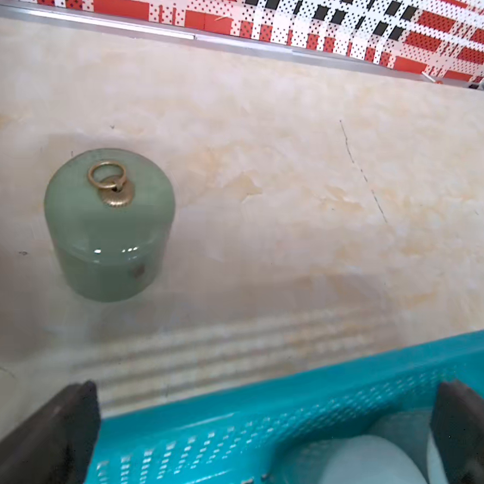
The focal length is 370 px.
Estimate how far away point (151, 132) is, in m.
0.386
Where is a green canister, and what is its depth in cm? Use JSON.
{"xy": [111, 194], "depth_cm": 23.5}
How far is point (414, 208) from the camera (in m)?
0.461
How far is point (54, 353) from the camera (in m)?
0.262
